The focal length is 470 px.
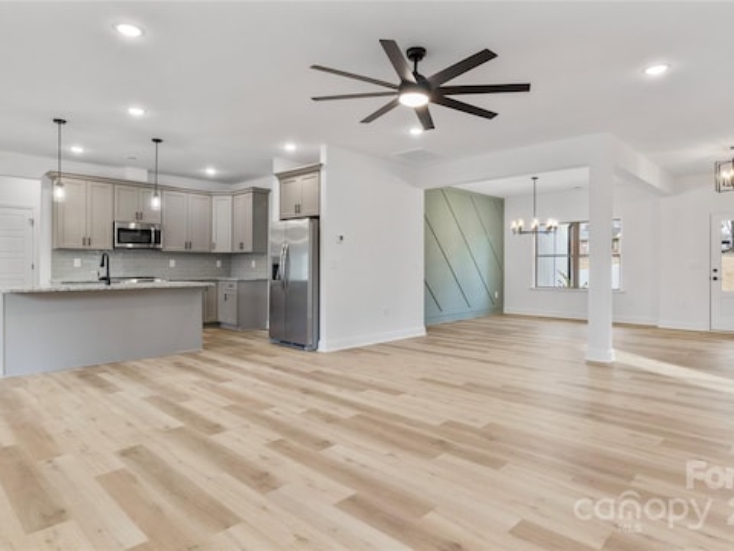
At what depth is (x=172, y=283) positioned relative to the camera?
5.83m

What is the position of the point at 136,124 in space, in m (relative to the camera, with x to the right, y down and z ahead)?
(-2.68, -1.75, 5.39)

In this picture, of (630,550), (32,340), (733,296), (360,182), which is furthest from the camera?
(733,296)

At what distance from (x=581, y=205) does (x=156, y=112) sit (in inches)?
330

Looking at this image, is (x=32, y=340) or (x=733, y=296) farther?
(x=733, y=296)

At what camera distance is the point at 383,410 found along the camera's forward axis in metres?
3.73

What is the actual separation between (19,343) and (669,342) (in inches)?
333

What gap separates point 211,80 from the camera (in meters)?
4.10

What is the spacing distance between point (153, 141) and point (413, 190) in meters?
3.87

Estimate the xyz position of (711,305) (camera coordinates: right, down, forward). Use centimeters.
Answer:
(588, 51, 820)

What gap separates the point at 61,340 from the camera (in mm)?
5060

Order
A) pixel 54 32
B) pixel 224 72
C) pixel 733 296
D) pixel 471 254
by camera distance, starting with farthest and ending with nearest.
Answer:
pixel 471 254 → pixel 733 296 → pixel 224 72 → pixel 54 32

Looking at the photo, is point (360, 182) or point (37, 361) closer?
point (37, 361)

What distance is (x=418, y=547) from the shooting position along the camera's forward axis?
1.93 meters

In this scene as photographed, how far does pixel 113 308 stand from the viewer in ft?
18.0

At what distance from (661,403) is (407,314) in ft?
13.2

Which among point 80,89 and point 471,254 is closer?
point 80,89

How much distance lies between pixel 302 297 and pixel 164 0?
13.5 ft

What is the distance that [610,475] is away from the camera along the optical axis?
8.59 ft

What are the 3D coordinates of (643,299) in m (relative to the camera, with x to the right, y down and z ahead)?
(5.28, 0.45, 9.17)

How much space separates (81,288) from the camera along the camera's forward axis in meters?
5.02

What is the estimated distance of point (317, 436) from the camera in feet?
10.3

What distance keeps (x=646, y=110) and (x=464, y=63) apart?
2.95 metres
